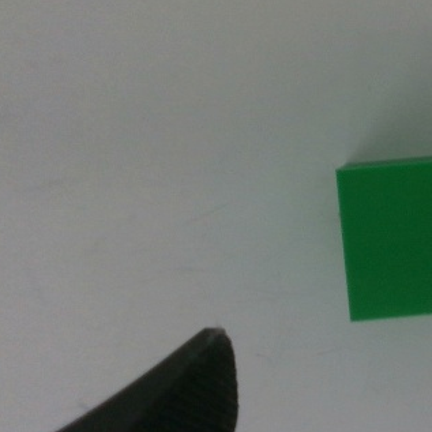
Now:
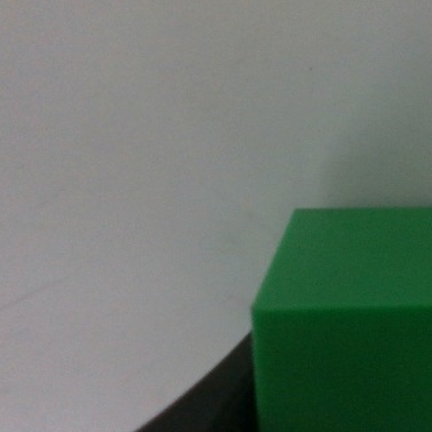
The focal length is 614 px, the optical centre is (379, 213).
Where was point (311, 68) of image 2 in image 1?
[359, 91]
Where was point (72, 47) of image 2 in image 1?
[230, 81]
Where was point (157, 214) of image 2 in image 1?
[270, 175]
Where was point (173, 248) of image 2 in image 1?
[279, 196]
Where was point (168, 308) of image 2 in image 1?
[274, 233]
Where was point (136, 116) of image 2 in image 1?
[262, 119]
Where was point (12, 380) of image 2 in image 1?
[179, 278]
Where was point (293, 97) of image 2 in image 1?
[349, 107]
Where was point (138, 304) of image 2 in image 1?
[257, 230]
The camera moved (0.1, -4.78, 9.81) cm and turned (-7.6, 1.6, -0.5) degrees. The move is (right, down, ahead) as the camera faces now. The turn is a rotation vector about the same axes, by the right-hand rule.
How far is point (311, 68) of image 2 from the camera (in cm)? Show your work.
Same point in image 1: (359, 91)
Lens distortion: small
With the camera's turn undone = (359, 91) rotated by (7.6, -1.6, 0.5) degrees = (342, 3)
Shift in y = 3 - 68 = -65 px
Pixels from centre = 3 - 213 = -210 px
Depth = (focal length * move down - pixels from centre * move ahead) / shift = (614 * (-4.78) - (-210) * 9.81) / (-65) = (-2934.92 - (-2060.1)) / (-65) = -874.82 / (-65) = 13.5 cm
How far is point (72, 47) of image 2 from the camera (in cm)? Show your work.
Same point in image 1: (230, 81)
Lens distortion: small
With the camera's turn undone = (230, 81) rotated by (7.6, -1.6, 0.5) degrees = (207, -10)
Shift in x = 207 - 72 = 135 px
Pixels from centre = 207 - 379 = -172 px
Depth = (focal length * move right - pixels from centre * move ahead) / shift = (614 * 0.1 - (-172) * 9.81) / 135 = (61.4 - (-1687.32)) / 135 = 1748.72 / 135 = 13.0 cm
